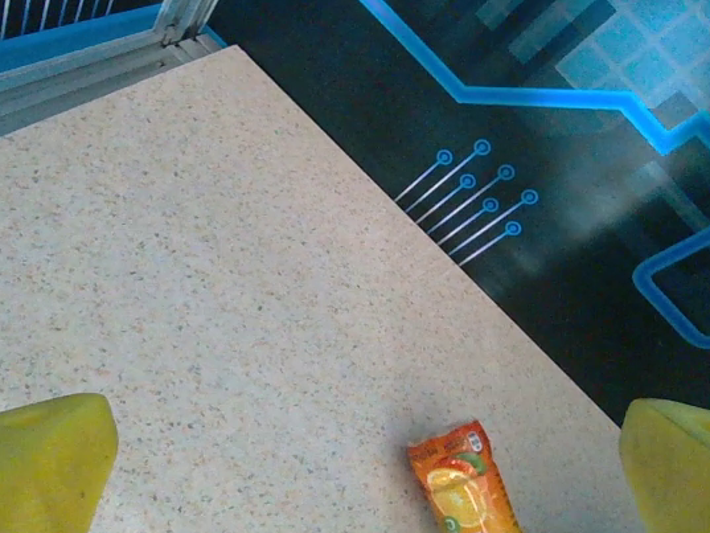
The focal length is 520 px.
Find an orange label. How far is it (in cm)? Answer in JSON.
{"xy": [455, 467], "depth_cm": 38.6}
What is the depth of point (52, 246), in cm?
34.5
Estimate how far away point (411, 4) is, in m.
0.496
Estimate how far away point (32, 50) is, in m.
0.449
